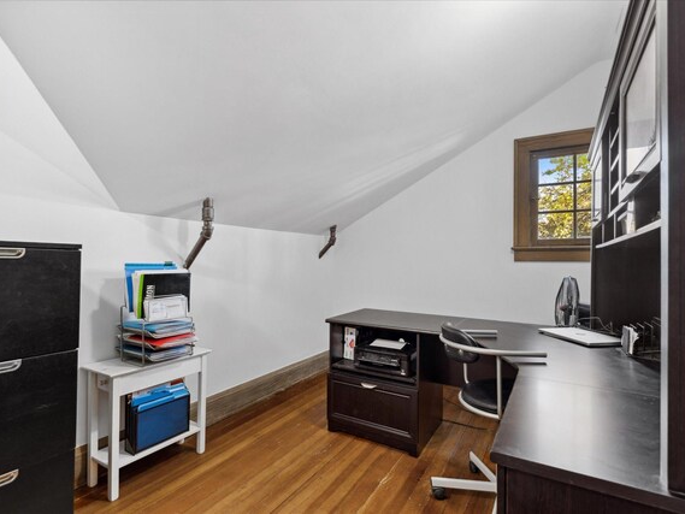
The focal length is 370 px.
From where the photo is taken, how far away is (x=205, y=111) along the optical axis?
1.63 metres

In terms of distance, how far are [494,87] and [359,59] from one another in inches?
50.7

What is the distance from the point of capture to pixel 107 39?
123cm

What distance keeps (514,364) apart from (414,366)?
0.94 meters

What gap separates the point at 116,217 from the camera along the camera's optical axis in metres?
2.10

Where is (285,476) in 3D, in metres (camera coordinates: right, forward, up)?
(-0.32, 2.06, -1.22)

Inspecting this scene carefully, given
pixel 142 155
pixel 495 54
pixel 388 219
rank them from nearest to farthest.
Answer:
pixel 142 155 < pixel 495 54 < pixel 388 219

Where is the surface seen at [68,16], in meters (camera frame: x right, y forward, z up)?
(-0.86, 1.15, 0.75)

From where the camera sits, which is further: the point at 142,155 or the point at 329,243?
the point at 329,243

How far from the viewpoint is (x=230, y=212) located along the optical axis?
103 inches

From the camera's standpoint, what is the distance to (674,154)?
0.68m

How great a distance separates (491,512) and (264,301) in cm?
219

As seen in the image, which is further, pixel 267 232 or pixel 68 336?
pixel 267 232

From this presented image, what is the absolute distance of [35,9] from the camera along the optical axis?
3.69 ft

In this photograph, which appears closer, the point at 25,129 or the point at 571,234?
the point at 25,129

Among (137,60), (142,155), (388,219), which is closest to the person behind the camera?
(137,60)

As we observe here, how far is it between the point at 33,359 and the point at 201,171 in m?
1.14

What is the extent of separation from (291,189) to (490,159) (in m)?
1.91

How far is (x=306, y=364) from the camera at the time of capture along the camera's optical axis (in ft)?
12.2

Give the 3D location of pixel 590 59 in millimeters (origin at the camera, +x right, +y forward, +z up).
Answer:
(1915, 2877, 1526)

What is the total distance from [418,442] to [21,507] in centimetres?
192

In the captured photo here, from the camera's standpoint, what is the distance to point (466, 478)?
6.78ft

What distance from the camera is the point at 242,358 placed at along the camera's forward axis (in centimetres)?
298
